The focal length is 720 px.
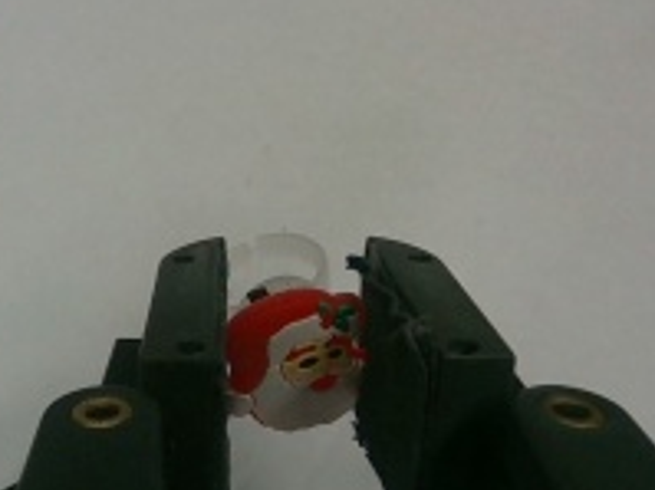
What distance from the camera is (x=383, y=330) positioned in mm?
88

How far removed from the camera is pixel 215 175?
18.2cm

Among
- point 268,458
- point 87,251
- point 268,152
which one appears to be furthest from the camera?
point 268,152

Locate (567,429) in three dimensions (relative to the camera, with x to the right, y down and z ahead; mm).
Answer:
(23, 18, 72)

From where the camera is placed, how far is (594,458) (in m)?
0.068

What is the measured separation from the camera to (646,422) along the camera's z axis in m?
0.158

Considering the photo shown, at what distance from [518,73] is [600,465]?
16.3 cm

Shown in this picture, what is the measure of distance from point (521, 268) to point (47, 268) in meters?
0.112

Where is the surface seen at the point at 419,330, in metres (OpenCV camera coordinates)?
(0.010, 0.010, 0.081)

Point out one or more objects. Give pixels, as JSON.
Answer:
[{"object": "small Santa-face ring", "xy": [294, 360]}]

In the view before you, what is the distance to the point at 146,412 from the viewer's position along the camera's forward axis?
0.223 feet

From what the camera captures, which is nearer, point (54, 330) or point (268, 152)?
point (54, 330)

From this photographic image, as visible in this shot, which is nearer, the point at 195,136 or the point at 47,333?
the point at 47,333

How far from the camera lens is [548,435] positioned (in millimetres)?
71

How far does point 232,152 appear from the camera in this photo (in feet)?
0.613

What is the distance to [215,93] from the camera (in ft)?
0.650

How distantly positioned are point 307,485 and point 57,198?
3.65 inches
